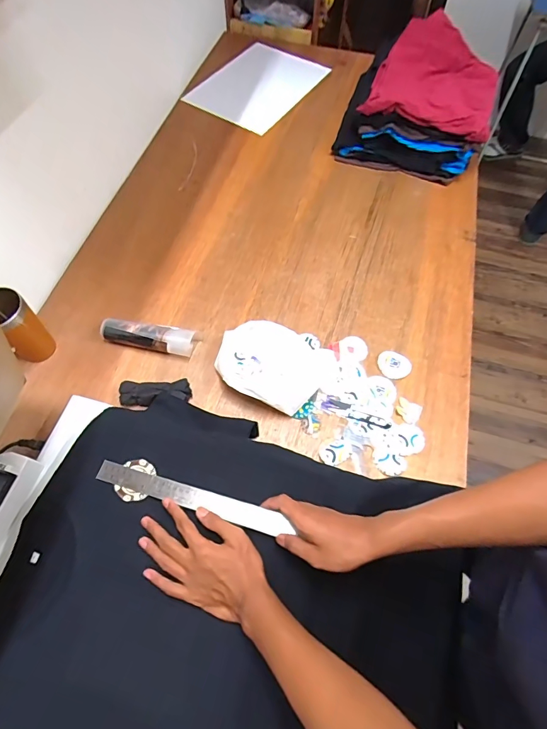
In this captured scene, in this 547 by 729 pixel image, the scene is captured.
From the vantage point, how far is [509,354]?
1741 millimetres

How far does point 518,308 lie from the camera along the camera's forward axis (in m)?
1.87

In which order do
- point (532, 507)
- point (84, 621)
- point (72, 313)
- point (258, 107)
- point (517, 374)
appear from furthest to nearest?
point (517, 374) > point (258, 107) > point (72, 313) > point (84, 621) > point (532, 507)

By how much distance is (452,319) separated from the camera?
0.84 metres

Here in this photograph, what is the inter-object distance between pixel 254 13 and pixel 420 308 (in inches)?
46.83

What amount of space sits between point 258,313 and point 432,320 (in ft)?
1.24

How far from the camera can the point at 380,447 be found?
71.2 centimetres

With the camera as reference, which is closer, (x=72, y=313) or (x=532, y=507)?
(x=532, y=507)

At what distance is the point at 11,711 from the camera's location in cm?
45.2

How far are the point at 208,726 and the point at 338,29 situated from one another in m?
2.43

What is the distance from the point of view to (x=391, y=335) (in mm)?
818

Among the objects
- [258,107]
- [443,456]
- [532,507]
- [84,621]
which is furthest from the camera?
[258,107]

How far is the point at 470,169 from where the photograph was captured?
3.534 ft

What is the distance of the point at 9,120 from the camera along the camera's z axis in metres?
0.71

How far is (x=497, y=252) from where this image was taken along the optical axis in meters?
2.02

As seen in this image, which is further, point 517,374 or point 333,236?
point 517,374

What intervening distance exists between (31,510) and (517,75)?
250.5cm

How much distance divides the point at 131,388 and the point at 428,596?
0.63 m

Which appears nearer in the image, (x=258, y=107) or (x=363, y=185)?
(x=363, y=185)

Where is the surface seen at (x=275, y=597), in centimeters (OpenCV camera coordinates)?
(0.2, 27.7, 46.3)

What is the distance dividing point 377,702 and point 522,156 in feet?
9.14

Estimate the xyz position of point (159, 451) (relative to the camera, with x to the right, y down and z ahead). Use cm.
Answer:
(-17.3, 13.2, 58.8)

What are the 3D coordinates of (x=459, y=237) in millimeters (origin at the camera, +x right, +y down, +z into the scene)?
(457, -313, 959)
